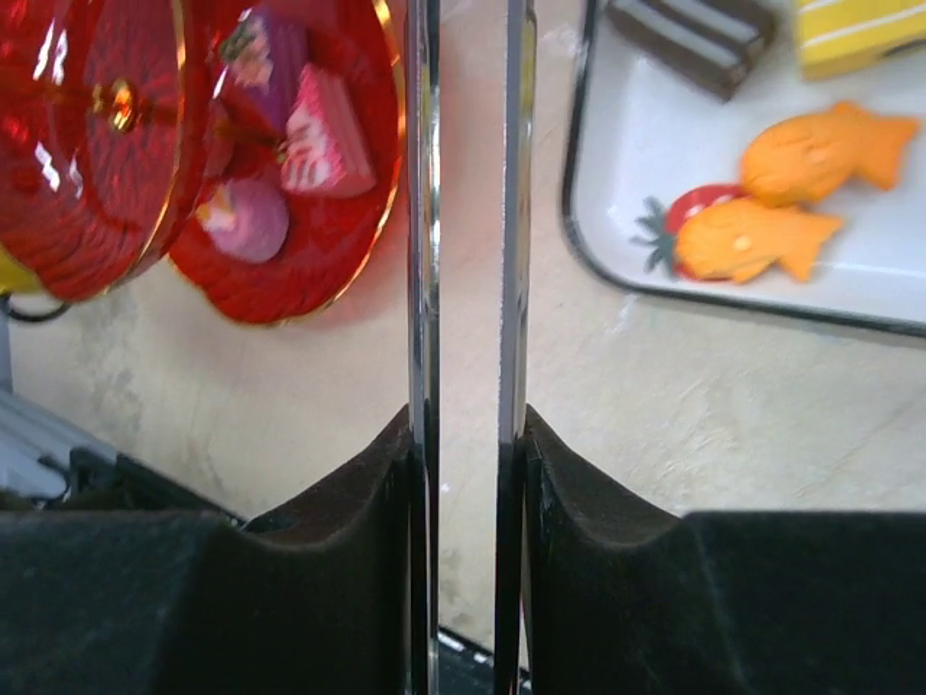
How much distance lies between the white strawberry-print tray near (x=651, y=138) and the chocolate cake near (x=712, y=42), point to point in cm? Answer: 4.8
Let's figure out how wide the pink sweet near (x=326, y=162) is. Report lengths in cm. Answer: 4.3
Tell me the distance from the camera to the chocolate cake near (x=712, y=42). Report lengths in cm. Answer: 22.4
